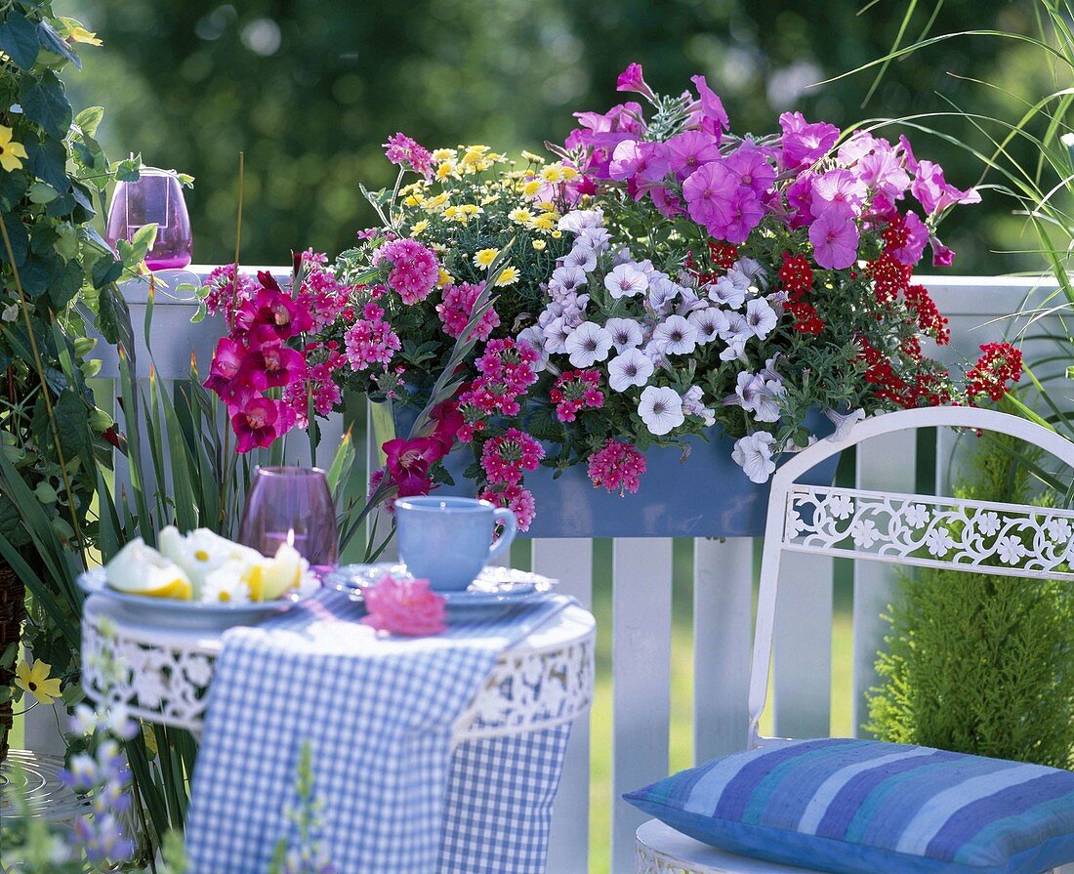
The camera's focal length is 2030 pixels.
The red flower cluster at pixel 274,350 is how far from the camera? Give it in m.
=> 1.980 meters.
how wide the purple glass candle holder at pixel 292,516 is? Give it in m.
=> 0.093 meters.
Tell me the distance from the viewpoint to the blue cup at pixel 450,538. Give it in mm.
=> 1876 millimeters.
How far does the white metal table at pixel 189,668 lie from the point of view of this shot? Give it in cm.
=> 173.2 centimeters.
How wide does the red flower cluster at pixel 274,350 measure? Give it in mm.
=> 122 millimeters.
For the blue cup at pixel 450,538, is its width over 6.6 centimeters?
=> Yep.
